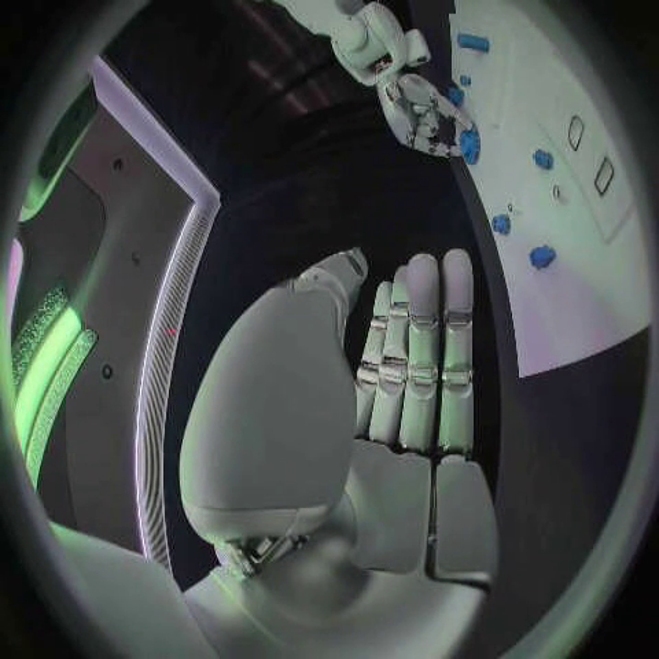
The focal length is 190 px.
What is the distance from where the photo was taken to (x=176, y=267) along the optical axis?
1.10 m

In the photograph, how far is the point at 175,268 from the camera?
1.10m

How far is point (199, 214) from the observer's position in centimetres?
127.9
